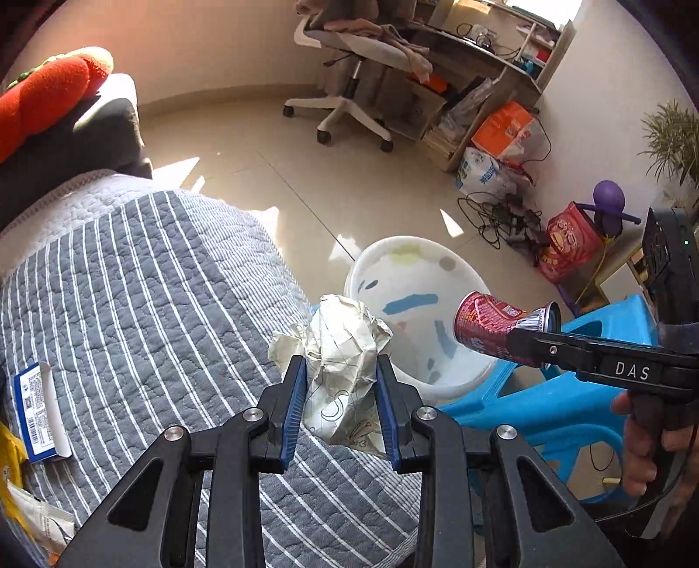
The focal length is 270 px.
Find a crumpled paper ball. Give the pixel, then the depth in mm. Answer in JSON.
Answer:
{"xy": [339, 350], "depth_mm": 112}

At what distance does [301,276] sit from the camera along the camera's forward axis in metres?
0.605

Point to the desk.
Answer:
(487, 56)

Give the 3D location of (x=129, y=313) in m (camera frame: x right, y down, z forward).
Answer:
(-0.197, 0.018, 0.192)

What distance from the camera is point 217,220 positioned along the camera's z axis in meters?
0.274

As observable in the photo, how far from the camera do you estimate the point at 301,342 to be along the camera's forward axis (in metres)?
0.130

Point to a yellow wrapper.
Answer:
[9, 463]

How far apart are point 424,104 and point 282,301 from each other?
1.576 meters

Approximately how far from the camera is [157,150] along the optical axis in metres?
0.707

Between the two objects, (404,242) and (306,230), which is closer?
(404,242)

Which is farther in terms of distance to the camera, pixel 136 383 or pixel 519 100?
pixel 519 100

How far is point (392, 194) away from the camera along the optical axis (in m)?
0.898

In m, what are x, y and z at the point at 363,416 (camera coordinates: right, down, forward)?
(0.009, 0.054, 0.109)

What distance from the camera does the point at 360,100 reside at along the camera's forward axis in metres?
1.196

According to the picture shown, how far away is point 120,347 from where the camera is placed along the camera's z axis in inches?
6.88

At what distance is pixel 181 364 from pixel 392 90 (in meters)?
1.676

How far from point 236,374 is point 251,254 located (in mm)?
126

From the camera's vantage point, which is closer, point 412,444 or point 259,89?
point 412,444

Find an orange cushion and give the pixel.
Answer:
(39, 96)

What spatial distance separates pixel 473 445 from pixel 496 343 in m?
0.109

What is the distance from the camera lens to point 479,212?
41.24 inches

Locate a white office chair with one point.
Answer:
(377, 51)
